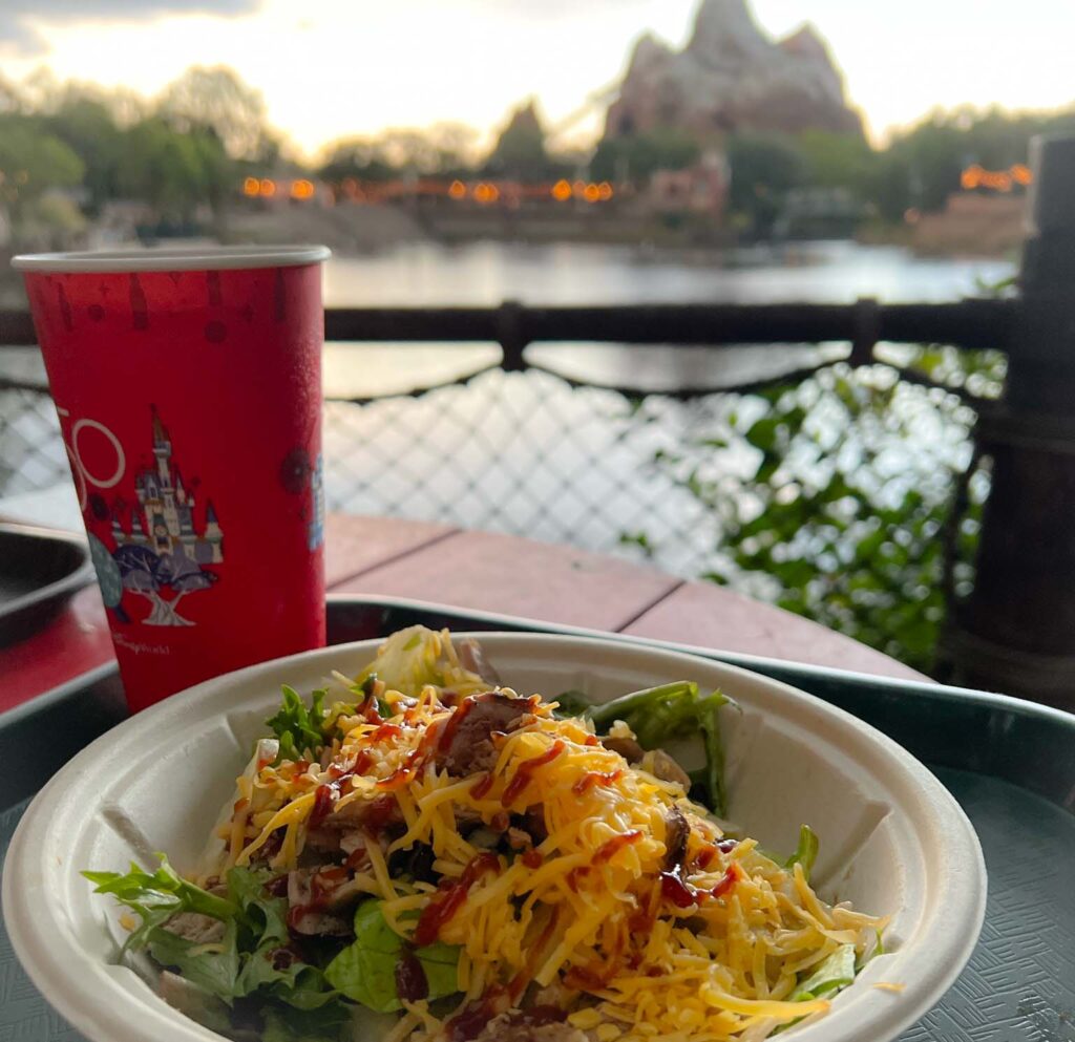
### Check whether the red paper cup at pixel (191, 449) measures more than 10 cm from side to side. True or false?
false

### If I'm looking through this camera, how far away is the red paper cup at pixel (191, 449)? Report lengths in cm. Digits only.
43.7

